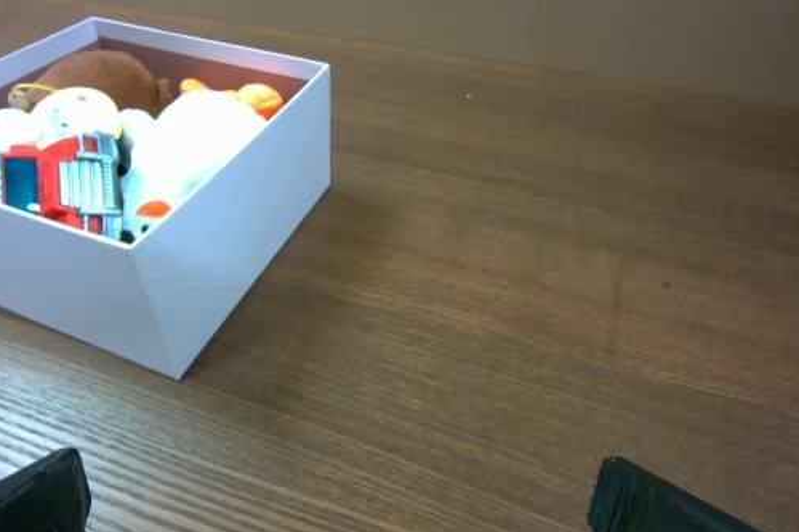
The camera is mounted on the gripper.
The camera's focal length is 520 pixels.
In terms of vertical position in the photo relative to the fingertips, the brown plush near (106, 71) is further up.
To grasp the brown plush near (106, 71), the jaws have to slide left.
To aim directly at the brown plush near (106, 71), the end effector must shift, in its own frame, up.
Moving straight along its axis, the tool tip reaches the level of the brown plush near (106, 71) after 0.285 m.
